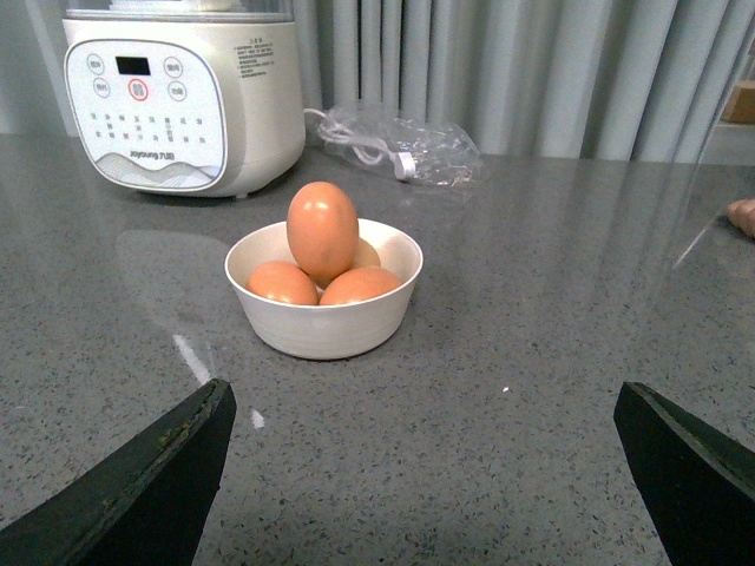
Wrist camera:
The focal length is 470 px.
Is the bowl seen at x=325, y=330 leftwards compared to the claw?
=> yes
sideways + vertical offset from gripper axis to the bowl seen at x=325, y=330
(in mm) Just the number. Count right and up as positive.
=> -37, -75
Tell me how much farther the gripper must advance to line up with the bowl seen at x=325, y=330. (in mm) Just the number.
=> 130
